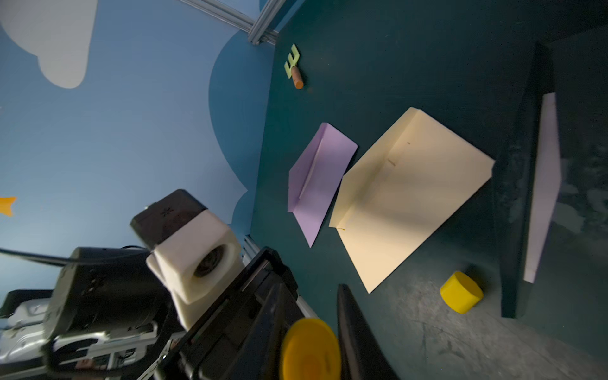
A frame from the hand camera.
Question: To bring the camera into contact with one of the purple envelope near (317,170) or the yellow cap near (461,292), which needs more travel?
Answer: The purple envelope

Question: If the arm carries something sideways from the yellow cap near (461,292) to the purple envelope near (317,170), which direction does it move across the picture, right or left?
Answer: Left

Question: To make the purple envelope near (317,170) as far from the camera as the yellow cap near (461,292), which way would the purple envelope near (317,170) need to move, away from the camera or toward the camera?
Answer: Toward the camera

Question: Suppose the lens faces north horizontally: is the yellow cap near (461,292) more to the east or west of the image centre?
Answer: East

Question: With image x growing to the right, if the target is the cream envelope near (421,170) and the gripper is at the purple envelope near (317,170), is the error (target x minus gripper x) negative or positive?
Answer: Positive

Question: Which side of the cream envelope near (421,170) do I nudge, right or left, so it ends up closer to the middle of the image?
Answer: Right

